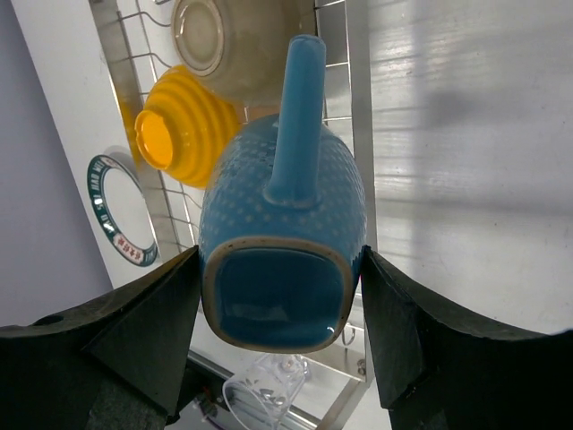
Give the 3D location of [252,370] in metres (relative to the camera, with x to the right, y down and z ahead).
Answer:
(-0.056, 0.217, 0.484)

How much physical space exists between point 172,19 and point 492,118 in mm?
236

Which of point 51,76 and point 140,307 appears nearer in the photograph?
point 140,307

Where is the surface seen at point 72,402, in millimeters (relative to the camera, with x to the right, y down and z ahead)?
(-41, 35, 64)

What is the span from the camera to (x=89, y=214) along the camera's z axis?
0.72m

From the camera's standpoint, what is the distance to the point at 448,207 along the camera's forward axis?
284 mm

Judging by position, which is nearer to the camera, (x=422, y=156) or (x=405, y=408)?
(x=405, y=408)

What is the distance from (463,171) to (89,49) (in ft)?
1.73

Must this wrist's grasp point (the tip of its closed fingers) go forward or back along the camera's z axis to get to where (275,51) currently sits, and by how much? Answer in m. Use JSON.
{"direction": "forward", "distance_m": 0.086}

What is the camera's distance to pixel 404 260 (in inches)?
12.86

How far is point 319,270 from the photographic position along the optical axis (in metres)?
0.11

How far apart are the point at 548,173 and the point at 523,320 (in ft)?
0.40

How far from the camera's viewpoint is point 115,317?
78 millimetres

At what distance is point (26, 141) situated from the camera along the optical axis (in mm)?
673

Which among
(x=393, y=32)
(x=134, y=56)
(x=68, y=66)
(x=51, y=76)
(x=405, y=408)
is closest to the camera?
(x=405, y=408)

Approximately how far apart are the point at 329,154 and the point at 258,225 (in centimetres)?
4.3

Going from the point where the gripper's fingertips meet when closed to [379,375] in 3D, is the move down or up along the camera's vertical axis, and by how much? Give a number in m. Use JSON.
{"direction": "down", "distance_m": 0.033}

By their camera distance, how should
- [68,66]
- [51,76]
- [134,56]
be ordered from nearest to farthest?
1. [134,56]
2. [68,66]
3. [51,76]

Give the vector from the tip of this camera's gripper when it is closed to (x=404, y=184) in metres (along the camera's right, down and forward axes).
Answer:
(0.100, -0.043, 0.150)

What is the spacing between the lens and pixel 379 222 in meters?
0.33

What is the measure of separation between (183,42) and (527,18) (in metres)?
0.22

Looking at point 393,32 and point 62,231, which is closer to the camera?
point 393,32

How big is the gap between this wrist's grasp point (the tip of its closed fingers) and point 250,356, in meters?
0.45

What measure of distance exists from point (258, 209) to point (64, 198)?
78.0 cm

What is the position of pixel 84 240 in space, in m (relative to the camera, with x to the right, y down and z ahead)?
(-0.464, 0.061, 0.776)

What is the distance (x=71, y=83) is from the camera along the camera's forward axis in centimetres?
57.3

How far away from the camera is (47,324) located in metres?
0.07
